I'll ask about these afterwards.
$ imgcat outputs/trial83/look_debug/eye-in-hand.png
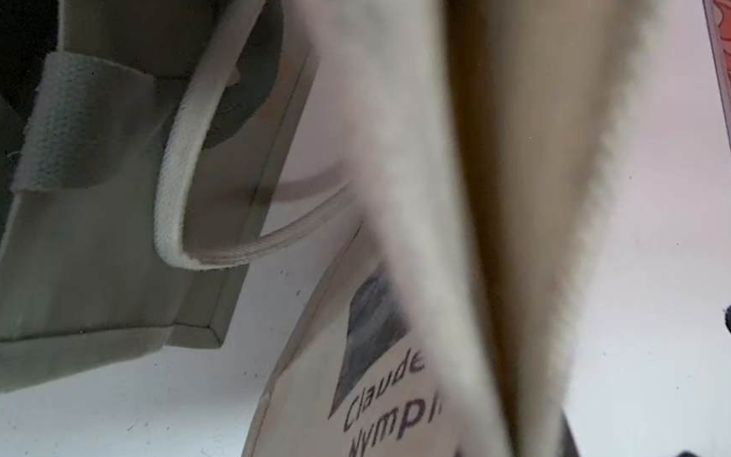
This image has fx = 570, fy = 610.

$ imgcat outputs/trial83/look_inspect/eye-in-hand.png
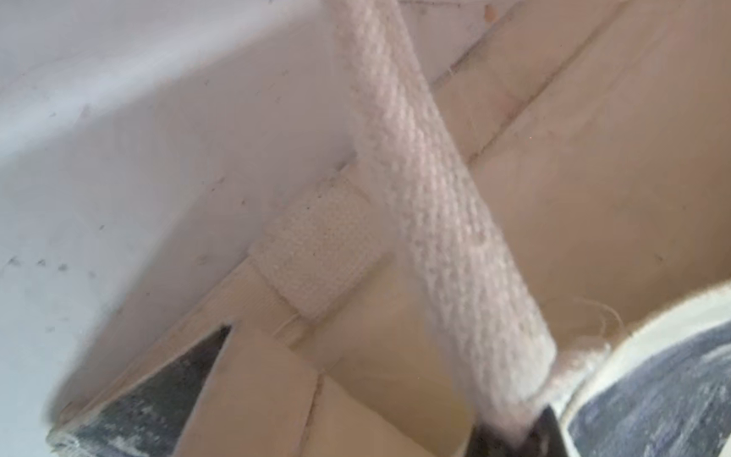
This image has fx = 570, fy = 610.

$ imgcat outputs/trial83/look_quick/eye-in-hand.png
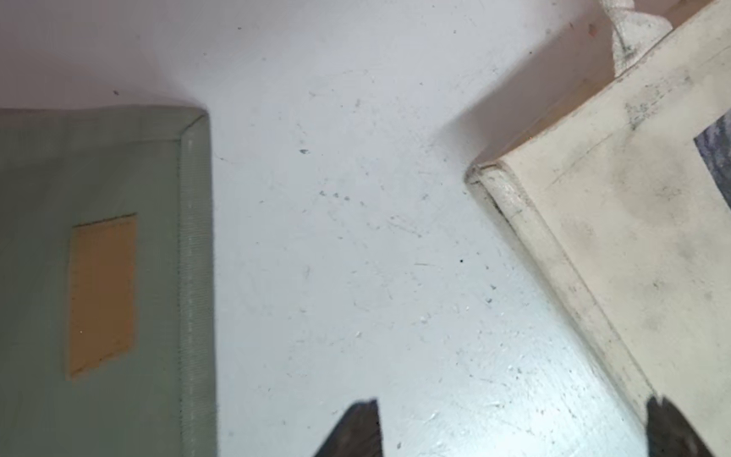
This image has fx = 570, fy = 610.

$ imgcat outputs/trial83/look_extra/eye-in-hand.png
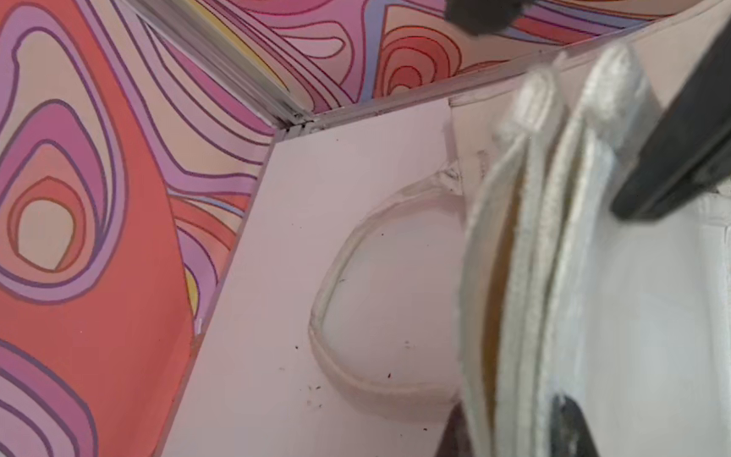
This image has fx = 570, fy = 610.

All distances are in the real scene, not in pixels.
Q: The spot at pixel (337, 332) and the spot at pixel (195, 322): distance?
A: 23.2 centimetres
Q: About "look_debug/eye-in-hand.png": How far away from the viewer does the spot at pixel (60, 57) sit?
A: 19.1 centimetres
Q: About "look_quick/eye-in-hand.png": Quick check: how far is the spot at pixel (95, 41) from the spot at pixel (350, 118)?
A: 11.4 centimetres
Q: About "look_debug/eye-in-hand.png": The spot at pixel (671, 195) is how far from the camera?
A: 59.5 centimetres
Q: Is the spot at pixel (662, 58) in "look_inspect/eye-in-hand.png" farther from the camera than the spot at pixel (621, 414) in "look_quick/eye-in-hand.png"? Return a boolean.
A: false
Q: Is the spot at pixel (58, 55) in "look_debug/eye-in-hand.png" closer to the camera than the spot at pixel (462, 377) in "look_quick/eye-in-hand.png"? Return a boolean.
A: true
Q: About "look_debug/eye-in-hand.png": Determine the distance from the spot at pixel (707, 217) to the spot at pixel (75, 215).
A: 62.5 centimetres
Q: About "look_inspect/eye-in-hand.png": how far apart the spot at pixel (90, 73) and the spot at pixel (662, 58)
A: 20.4 centimetres
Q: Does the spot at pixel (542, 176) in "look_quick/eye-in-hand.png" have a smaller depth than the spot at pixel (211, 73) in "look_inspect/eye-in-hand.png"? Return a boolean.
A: false
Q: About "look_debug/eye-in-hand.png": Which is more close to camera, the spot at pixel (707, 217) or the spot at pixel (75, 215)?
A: the spot at pixel (75, 215)
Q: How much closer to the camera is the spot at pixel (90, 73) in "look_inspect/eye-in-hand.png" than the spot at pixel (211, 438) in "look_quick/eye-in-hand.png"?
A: 10.2 centimetres
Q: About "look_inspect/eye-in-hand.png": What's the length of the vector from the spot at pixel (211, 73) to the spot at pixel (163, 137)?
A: 2.3 centimetres
